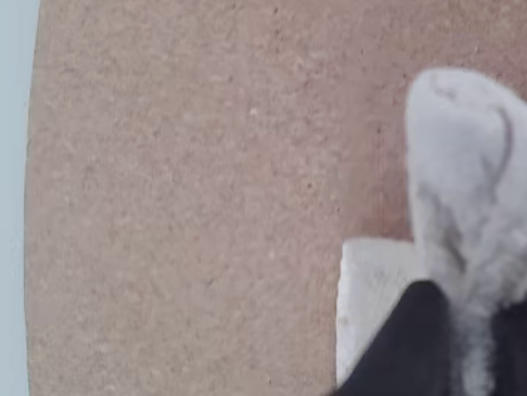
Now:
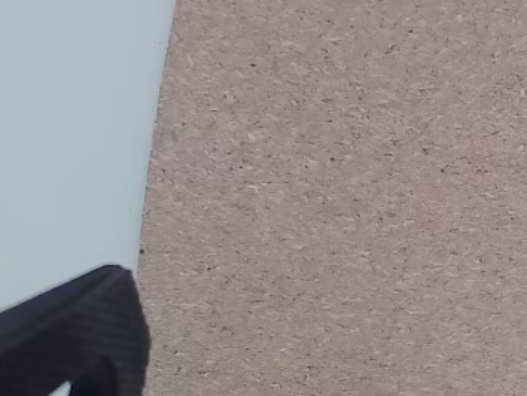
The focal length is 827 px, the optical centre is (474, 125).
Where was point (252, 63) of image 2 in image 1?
[92, 293]
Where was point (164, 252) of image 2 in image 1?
out of view
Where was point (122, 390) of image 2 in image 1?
on the gripper
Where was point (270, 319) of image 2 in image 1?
out of view
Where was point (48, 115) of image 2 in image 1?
out of view
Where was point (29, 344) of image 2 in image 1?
on the gripper
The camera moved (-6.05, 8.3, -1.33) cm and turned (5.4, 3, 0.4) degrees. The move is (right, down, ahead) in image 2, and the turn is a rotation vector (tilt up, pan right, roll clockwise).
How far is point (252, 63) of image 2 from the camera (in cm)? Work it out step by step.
In image 1: (92, 293)
Lens distortion: too large to triangulate
Depth ≈ 20.6 cm
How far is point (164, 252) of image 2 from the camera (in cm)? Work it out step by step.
In image 1: out of view, so can't triangulate
Depth ≈ 20.5 cm
